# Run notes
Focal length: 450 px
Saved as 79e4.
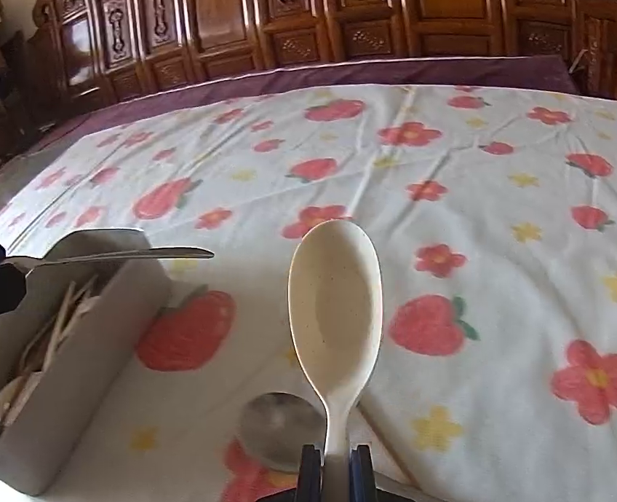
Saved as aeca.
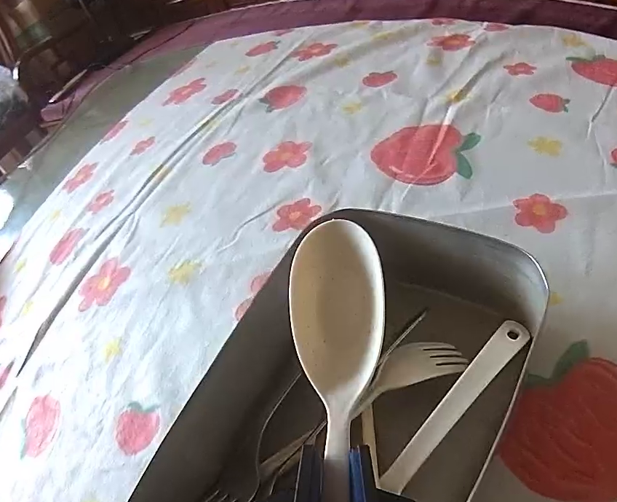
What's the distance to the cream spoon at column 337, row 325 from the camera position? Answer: 0.143 m
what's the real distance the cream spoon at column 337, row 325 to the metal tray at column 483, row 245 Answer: 0.089 m
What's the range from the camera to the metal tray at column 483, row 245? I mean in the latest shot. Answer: 0.192 m
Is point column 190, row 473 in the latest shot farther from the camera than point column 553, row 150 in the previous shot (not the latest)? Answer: no
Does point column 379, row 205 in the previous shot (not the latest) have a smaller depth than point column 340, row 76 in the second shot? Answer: yes
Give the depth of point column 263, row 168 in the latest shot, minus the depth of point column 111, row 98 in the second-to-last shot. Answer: -1.229 m
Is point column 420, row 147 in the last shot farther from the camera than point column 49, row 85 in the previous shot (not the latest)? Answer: no
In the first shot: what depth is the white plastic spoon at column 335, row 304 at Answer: 0.146 m
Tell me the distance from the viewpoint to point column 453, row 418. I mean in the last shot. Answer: 0.168 m
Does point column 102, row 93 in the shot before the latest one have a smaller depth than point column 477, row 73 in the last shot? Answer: no
